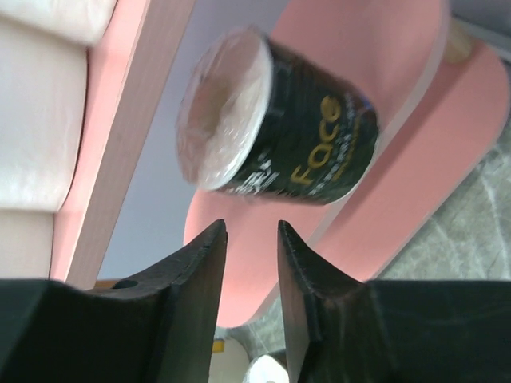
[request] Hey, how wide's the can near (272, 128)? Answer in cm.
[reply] Around 9.1 cm across.
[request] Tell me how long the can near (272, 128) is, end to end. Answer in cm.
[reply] 13.3 cm end to end.
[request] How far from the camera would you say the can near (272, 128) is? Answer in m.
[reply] 0.161 m.
